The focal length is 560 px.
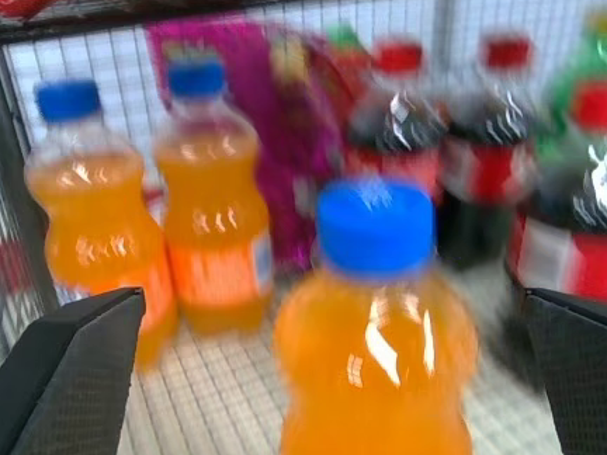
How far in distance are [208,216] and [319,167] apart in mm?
106

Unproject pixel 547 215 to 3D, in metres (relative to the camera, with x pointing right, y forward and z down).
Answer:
(0.110, 0.254, -0.005)

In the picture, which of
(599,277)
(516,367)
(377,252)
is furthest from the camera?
(516,367)

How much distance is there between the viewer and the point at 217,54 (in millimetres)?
416

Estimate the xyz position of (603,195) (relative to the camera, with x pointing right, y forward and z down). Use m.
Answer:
(0.129, 0.243, -0.013)

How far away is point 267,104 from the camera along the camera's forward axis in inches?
15.83

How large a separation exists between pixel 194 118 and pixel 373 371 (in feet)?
0.628

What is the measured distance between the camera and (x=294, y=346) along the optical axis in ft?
0.491

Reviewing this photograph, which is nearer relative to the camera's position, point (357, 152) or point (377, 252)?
point (377, 252)

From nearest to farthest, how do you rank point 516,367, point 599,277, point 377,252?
1. point 377,252
2. point 599,277
3. point 516,367

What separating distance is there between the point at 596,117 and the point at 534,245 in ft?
0.201

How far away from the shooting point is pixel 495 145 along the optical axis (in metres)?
0.342

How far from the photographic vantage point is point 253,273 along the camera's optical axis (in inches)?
12.48

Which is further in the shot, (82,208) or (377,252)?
(82,208)

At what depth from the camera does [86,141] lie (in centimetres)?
27.4

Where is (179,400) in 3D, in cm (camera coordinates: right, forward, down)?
(-6.8, 29.4, 9.5)

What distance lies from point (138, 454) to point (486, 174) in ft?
0.843

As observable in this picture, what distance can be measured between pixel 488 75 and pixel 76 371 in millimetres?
323

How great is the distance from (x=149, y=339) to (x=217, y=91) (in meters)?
0.141

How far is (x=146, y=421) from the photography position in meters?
0.282

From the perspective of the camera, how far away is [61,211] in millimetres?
271

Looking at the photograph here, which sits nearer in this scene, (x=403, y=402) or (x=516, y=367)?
(x=403, y=402)

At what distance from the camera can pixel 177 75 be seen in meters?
0.282
